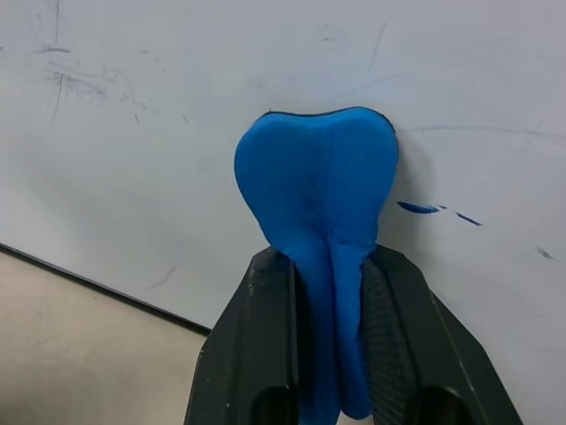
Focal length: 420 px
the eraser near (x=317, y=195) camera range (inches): 3.3
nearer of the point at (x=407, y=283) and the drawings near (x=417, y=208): point at (x=407, y=283)
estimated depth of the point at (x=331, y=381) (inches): 3.5
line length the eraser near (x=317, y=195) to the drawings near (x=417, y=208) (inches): 1.1
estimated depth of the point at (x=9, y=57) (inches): 4.2
